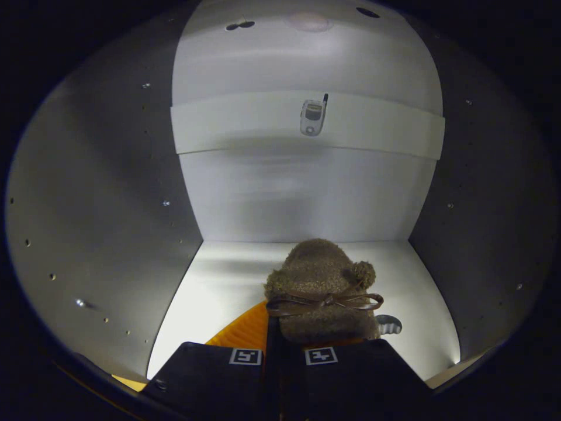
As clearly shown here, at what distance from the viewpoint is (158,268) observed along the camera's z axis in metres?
0.168

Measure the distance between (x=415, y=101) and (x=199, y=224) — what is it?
353 mm

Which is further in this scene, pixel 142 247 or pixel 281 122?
pixel 281 122

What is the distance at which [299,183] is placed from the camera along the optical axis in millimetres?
227

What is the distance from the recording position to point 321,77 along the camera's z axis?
15.1 cm

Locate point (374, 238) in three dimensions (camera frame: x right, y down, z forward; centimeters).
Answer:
(14.6, 4.8, 26.8)

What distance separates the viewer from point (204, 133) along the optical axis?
0.192 metres

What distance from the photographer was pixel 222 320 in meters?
0.159

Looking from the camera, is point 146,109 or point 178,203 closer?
point 146,109

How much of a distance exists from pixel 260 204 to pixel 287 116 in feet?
0.421

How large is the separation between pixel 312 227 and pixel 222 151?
0.164 meters

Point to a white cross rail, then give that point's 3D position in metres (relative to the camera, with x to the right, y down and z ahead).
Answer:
(234, 123), at (-0.051, -0.110, 0.186)

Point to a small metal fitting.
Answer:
(390, 325)

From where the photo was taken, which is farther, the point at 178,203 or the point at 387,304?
the point at 178,203

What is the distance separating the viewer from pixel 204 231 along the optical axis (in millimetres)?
276

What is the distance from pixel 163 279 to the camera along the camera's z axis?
6.83 inches

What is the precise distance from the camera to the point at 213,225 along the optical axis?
0.269 metres

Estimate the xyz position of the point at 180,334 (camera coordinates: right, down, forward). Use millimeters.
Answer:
(-104, 143, 136)

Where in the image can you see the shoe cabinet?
[100, 193]

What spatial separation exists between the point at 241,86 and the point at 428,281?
1.160 feet

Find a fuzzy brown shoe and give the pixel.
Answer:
[319, 280]

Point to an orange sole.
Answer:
(243, 333)
